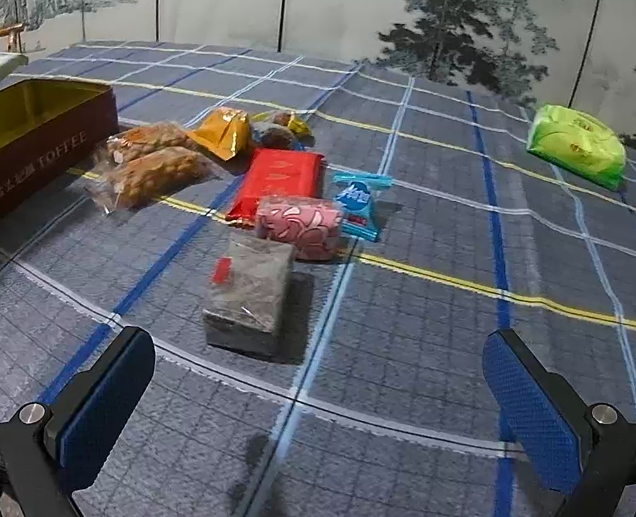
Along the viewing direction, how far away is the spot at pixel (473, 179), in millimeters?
351 mm
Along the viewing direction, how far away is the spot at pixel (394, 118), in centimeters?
44.4 cm
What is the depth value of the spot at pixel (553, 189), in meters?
0.360 m
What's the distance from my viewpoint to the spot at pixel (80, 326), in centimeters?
18.0 cm
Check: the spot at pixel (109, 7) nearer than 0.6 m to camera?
no
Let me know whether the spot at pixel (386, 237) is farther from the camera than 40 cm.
no
